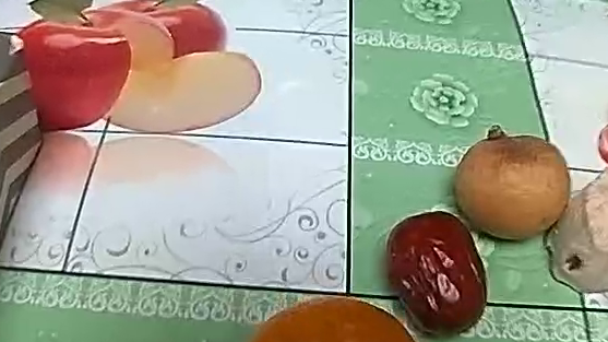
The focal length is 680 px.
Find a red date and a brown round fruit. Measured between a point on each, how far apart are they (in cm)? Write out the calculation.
Red date: pixel (437, 279), depth: about 14.2 cm
Brown round fruit: pixel (510, 180), depth: about 15.0 cm
Gap in the image plane: about 2.9 cm
Depth gap = 15.0 - 14.2 = 0.8 cm
Total distance = sqrt(gap in the image plane^2 + depth gap^2) = sqrt(2.9^2 + 0.8^2) = 3.0 cm
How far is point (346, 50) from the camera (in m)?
0.204
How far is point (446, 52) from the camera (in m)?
0.207
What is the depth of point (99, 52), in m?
0.198
